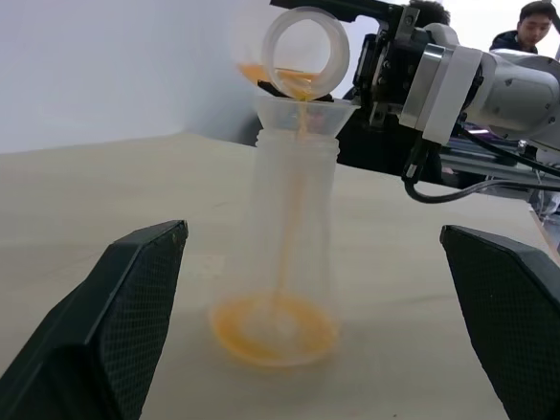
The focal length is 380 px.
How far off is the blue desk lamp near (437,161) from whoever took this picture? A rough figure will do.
Not found.

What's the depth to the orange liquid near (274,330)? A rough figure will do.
10 inches.

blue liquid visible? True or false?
False.

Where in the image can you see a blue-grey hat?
Blue-grey hat not visible.

